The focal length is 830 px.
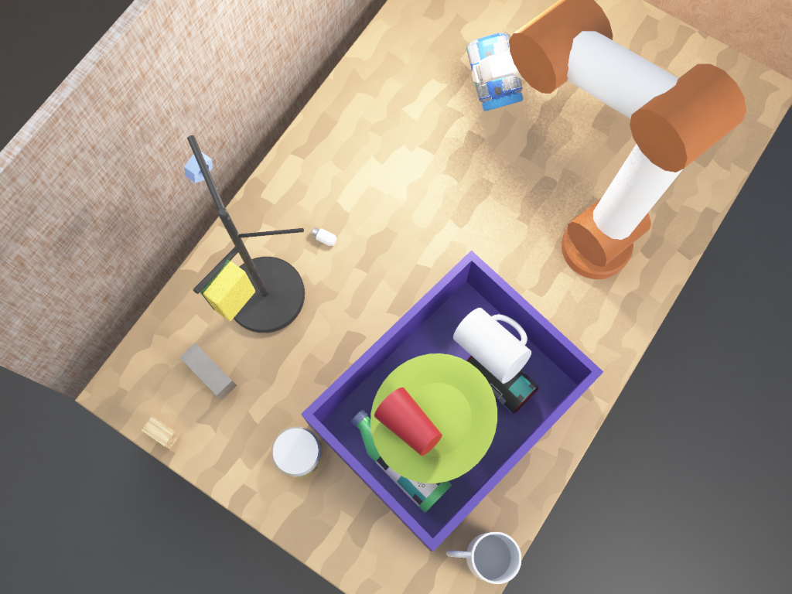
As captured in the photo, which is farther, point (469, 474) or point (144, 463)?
point (144, 463)

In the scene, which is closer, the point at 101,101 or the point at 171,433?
the point at 101,101

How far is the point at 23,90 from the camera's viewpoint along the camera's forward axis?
2.349m

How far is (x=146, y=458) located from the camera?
2.052 metres

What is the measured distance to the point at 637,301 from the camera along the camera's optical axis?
152.3 centimetres

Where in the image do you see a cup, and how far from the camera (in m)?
[407,421], 1.325 m

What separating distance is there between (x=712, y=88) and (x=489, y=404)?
586 millimetres

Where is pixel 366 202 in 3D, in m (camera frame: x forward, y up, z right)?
(1.580, 0.180, -0.055)

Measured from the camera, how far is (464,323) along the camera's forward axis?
1.376 meters

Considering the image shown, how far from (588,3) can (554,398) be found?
0.673 meters

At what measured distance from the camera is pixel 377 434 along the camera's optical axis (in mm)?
1384

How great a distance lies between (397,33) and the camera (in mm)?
1687

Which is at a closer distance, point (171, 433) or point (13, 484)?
point (171, 433)

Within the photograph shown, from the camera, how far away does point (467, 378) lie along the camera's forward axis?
4.515ft

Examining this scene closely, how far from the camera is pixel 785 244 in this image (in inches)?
87.06

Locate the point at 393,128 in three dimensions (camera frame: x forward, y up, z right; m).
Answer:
(1.626, 0.331, -0.005)

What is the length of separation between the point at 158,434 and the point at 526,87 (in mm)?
958

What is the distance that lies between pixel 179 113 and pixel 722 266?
148.7 centimetres
